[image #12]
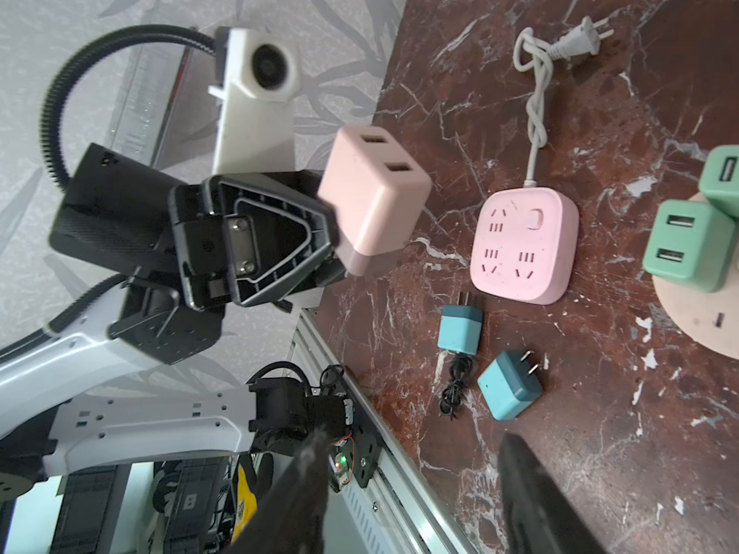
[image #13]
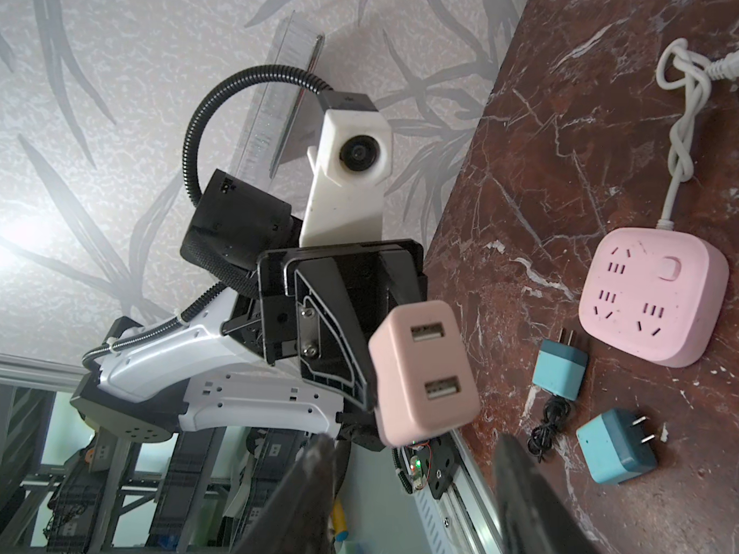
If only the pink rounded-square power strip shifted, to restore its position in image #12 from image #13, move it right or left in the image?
left
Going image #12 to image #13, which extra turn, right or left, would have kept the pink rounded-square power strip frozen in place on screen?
right
